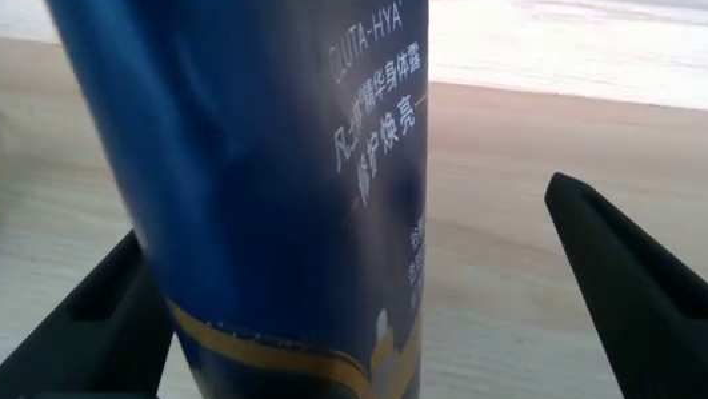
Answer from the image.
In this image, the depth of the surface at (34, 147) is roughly 0.32 m.
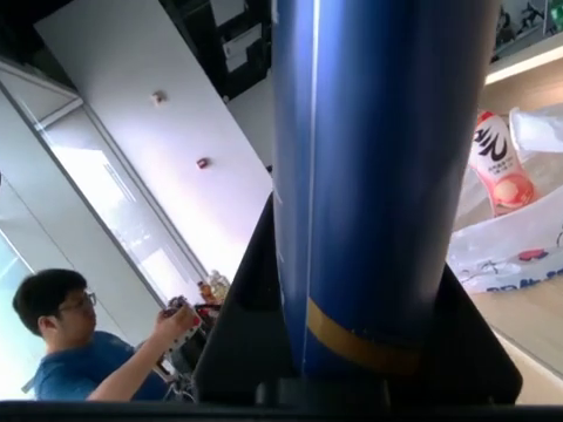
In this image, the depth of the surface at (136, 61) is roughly 3.74 m.
